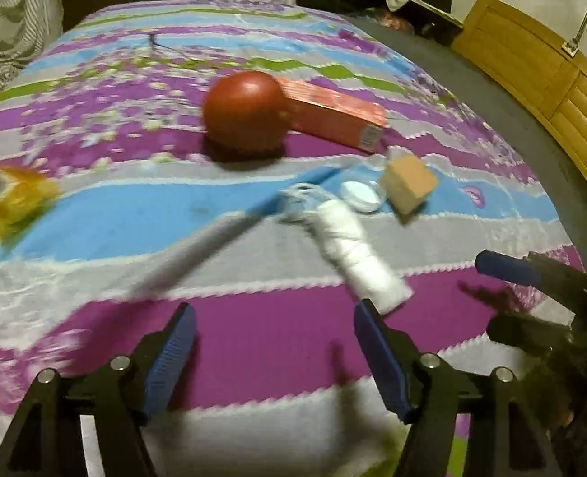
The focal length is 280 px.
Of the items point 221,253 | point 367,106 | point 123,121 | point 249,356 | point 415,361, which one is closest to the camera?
point 415,361

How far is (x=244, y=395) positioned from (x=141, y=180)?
0.510 feet

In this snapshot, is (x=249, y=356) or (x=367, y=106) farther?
(x=367, y=106)

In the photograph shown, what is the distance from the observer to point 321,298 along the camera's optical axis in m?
0.155

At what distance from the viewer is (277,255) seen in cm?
16.4

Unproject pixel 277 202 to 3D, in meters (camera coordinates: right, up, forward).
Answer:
(-0.010, 0.024, 0.187)

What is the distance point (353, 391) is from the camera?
12.6 centimetres

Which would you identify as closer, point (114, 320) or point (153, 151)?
point (114, 320)

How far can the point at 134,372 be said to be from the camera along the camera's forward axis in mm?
66

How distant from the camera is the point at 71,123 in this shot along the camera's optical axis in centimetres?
19.5

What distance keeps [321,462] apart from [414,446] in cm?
8.2

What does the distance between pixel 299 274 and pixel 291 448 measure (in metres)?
0.097

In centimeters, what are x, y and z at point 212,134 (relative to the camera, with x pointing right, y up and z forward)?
(-6.2, 8.1, 19.9)

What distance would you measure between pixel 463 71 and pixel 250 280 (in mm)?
1257

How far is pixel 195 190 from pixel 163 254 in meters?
0.067

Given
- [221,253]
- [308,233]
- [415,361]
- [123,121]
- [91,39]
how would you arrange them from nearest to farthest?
[415,361]
[221,253]
[308,233]
[123,121]
[91,39]

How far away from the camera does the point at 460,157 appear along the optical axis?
331 mm

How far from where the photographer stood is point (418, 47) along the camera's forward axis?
851 millimetres

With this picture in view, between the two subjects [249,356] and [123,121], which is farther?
[123,121]

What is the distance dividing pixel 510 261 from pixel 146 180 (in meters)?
0.259

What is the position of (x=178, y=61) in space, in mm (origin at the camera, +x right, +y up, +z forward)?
(-156, 248, 305)

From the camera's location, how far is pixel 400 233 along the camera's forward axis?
204mm

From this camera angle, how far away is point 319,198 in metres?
0.184
